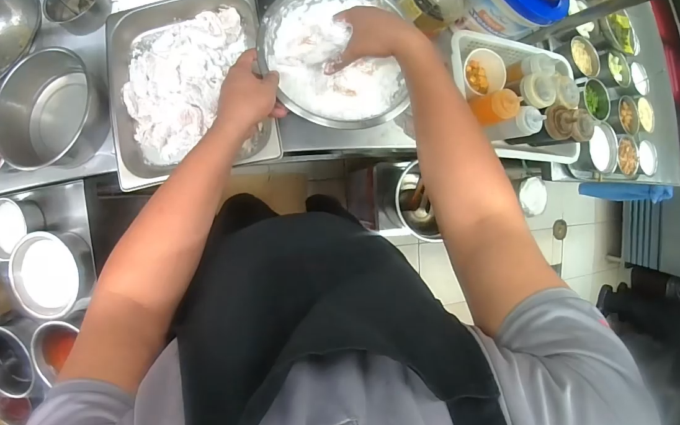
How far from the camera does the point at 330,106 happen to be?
617 mm

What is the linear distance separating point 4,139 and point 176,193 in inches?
15.16

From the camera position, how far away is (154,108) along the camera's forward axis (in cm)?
57.2

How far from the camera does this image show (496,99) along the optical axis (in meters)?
0.578

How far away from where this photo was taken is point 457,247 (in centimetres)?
41.9

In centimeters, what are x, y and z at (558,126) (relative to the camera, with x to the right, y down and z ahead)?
(38.7, -16.2, 58.5)

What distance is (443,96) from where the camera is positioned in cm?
41.5

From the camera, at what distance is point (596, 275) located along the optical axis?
186.5cm

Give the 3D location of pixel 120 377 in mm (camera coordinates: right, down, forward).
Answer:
(-187, 138, 263)

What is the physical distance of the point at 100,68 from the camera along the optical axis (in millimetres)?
551

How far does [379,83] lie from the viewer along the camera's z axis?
638mm

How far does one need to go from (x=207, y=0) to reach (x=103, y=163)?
0.351 m

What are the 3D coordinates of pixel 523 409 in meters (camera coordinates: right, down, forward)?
(0.112, 0.112, 0.185)

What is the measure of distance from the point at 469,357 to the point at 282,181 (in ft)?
4.101

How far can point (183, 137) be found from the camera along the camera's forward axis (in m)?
0.579

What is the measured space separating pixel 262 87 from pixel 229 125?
0.072m
